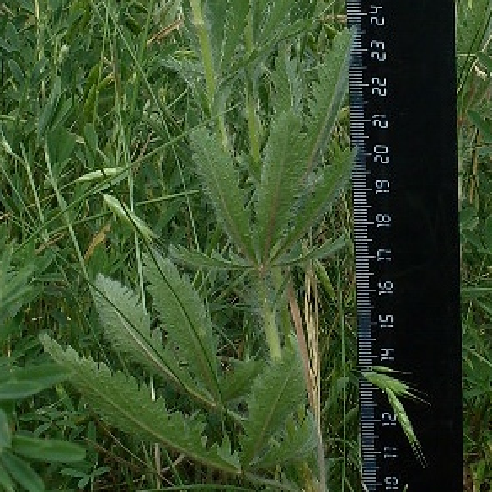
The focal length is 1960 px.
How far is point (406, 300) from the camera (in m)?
0.578
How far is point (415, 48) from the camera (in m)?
0.585
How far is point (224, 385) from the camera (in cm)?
54.7
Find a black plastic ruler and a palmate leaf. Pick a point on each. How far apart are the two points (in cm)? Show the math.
Black plastic ruler: pixel (406, 187), depth ≈ 58.3 cm
Palmate leaf: pixel (140, 411), depth ≈ 53.3 cm
Difference across the image ≈ 9.5 cm
Depth difference = 58.3 - 53.3 = 5.0 cm
Distance = sqrt(difference across the image^2 + depth difference^2) = sqrt(9.5^2 + 5.0^2) = 10.7 cm
